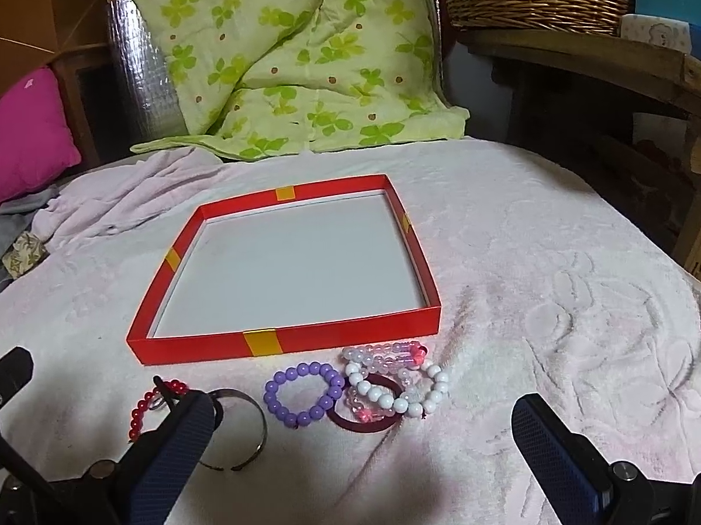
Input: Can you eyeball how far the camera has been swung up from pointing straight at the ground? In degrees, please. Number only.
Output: 55
